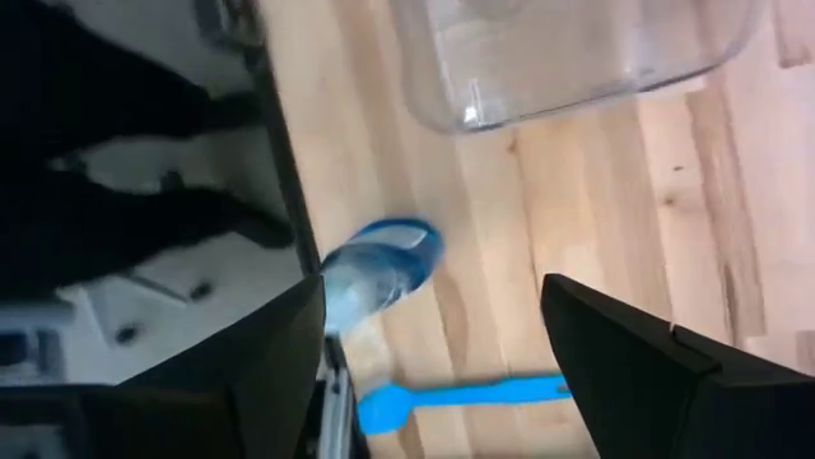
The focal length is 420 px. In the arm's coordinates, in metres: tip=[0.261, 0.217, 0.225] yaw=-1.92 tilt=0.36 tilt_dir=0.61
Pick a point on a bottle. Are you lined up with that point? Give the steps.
Bottle: pixel (400, 247)
Where the gripper would land: (504, 206)
Error right in the picture ≈ -0.056 m
Error up in the picture ≈ -0.018 m
Picture right, in the arm's axes = (cos(yaw), sin(yaw)) = (cos(-1.92), sin(-1.92)) = (-0.342, -0.940)
Picture up, in the arm's axes = (-sin(yaw), cos(yaw)) = (0.940, -0.342)
Move = error right · picture right + error up · picture up = -0.056 · (-0.342, -0.940) + (-0.018) · (0.940, -0.342) = (0.002, 0.059) m
Target = tip + move = (0.261, 0.217) + (0.002, 0.059) = (0.263, 0.276) m
Length of the move = √(0.002² + 0.059²) = 0.059 m
Lined up (within 0.02 m)? 0.059 ≥ 0.02, so no
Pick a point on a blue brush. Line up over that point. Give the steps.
Blue brush: pixel (386, 407)
Where the gripper would land: (504, 206)
Error right in the picture ≈ -0.093 m
Error up in the picture ≈ -0.177 m
Picture right, in the arm's axes = (cos(yaw), sin(yaw)) = (cos(-1.92), sin(-1.92)) = (-0.342, -0.940)
Picture up, in the arm's axes = (-sin(yaw), cos(yaw)) = (0.940, -0.342)
Move = error right · picture right + error up · picture up = -0.093 · (-0.342, -0.940) + (-0.177) · (0.940, -0.342) = (-0.135, 0.148) m
Target = tip + move = (0.261, 0.217) + (-0.135, 0.148) = (0.126, 0.365) m
Length of the move = √((-0.135)² + 0.148²) = 0.200 m
Lined up to begin with (within 0.02 m)? 0.200 ≥ 0.02, so no
